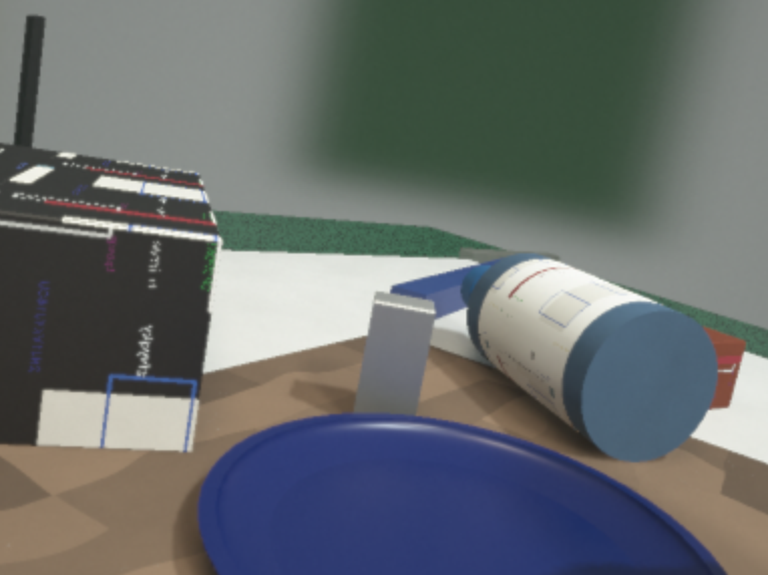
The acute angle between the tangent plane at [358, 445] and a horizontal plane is 20 degrees.
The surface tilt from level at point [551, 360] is 90 degrees.
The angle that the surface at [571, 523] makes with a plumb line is 89 degrees.
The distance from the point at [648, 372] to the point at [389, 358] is 4.2 inches.
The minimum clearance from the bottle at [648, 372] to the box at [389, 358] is 2.1 inches.
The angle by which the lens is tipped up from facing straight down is 78 degrees.
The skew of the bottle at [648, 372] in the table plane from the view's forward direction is 20 degrees.
